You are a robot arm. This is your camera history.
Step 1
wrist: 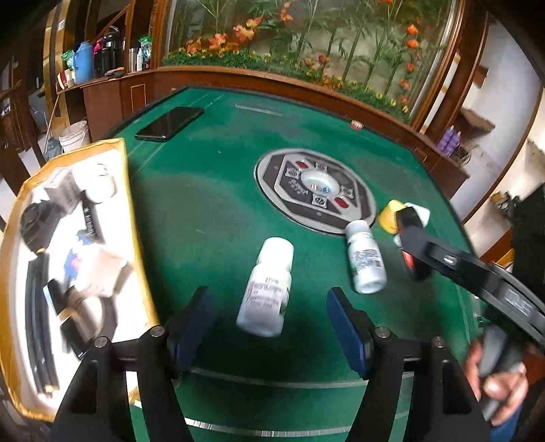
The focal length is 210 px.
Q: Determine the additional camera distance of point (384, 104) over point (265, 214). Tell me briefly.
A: Taking point (265, 214) as the reference, point (384, 104) is farther away by 776 mm.
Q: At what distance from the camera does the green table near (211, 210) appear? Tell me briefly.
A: In this image, the depth of the green table near (211, 210) is roughly 223 mm.
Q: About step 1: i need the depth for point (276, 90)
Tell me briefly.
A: The camera sees point (276, 90) at a depth of 1013 mm.
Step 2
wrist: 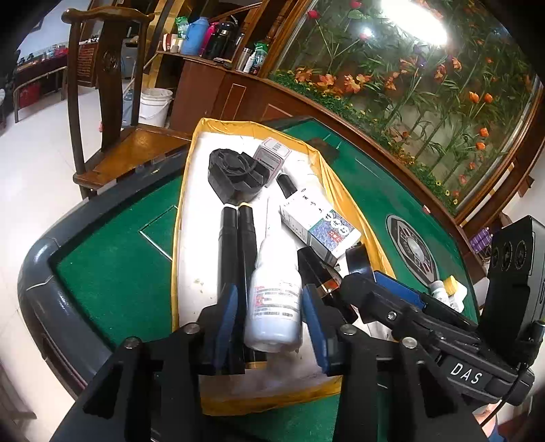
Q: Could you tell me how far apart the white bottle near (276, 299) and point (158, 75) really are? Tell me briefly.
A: The Euclidean distance from the white bottle near (276, 299) to point (158, 75) measures 2096 mm.
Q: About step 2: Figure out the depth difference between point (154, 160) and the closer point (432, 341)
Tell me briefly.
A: Depth-wise, point (154, 160) exceeds point (432, 341) by 140 mm.
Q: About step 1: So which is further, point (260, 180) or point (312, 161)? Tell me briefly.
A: Of point (260, 180) and point (312, 161), the one farther from the camera is point (312, 161).
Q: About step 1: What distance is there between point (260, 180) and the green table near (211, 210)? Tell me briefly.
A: As the crow flies, point (260, 180) to the green table near (211, 210) is 85 mm.
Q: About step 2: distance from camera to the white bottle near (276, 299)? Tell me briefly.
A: The estimated depth of the white bottle near (276, 299) from the camera is 111 mm.
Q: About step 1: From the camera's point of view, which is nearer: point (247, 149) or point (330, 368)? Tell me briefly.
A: In the depth comparison of point (247, 149) and point (330, 368), the closer one is point (330, 368).
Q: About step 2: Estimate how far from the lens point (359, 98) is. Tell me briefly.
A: From where the picture was taken, point (359, 98) is about 1047 mm away.
